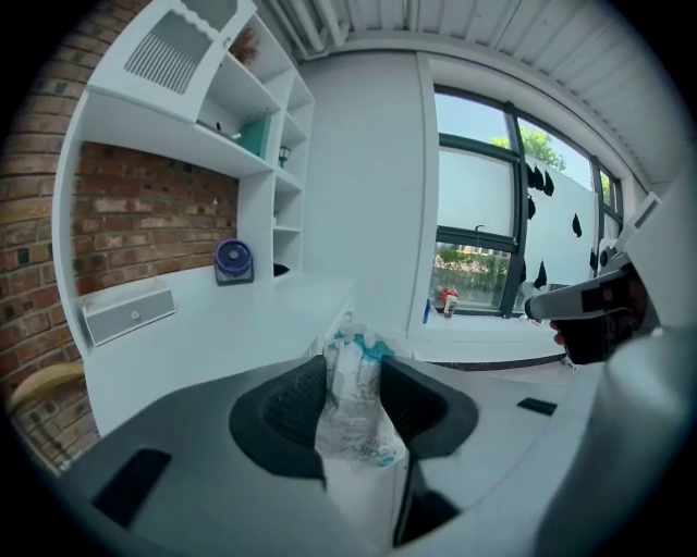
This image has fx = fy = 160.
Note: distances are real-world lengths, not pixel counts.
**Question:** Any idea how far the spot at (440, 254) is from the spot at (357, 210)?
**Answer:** I'd say 0.805 m.

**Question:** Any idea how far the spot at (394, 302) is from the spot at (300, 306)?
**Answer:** I'd say 0.754 m.

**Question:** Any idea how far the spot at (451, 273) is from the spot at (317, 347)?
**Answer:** I'd say 1.344 m.

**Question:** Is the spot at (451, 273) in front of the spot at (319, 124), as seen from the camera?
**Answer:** no

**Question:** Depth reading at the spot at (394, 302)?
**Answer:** That's 1.082 m.

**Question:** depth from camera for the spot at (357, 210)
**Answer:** The camera is 0.976 m from the spot at (357, 210).

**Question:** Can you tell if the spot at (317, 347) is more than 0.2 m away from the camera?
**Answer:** yes

